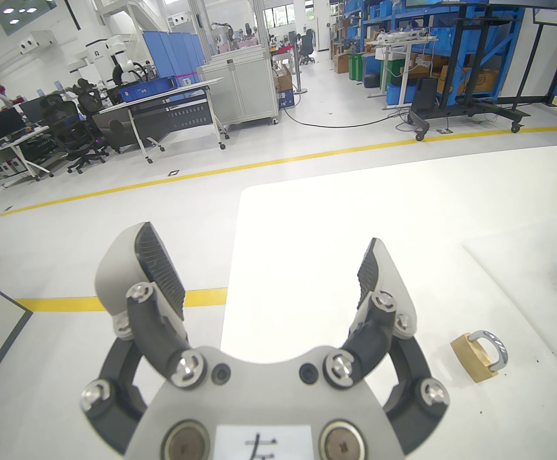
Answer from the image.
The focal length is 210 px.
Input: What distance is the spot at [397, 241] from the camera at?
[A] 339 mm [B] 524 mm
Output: A
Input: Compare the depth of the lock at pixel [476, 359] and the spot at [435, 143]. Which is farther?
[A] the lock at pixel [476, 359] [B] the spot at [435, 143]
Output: B
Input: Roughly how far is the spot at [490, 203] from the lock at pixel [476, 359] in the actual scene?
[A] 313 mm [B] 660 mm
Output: A
